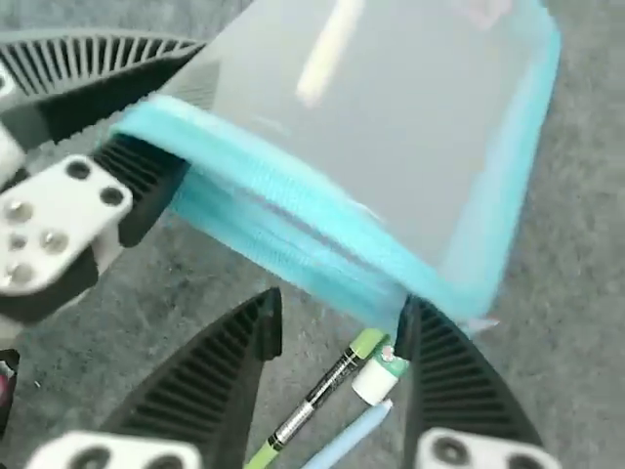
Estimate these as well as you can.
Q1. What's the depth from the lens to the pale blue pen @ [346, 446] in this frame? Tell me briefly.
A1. About 0.267 metres from the camera.

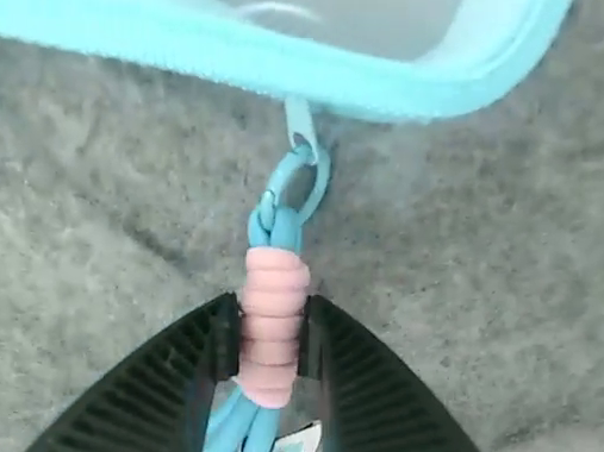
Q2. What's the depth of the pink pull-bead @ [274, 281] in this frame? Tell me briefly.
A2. About 0.124 metres from the camera.

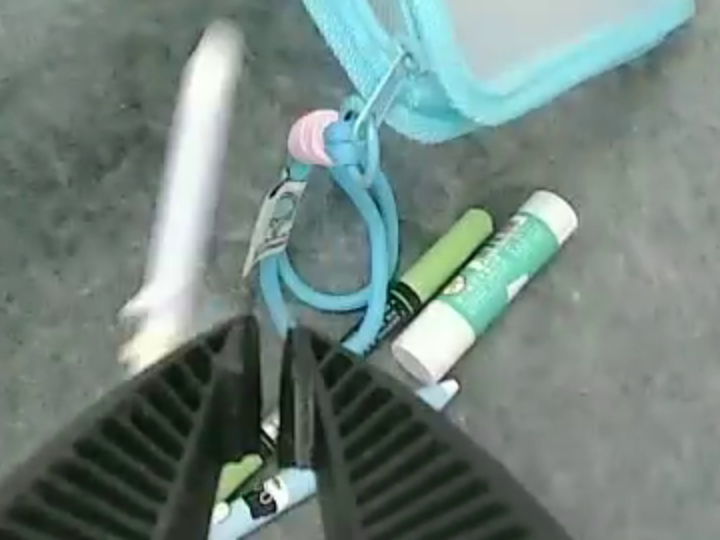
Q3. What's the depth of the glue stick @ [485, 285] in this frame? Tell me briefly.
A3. About 0.310 metres from the camera.

